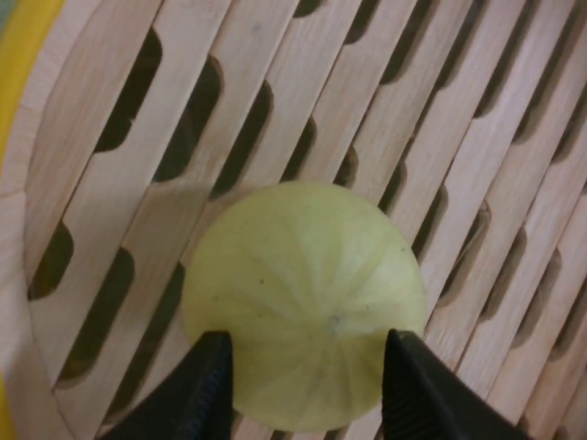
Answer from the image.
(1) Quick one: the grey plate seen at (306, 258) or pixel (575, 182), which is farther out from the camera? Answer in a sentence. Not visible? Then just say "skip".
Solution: skip
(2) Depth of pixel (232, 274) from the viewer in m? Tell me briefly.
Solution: Depth: 0.117 m.
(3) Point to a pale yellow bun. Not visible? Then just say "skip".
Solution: (303, 288)
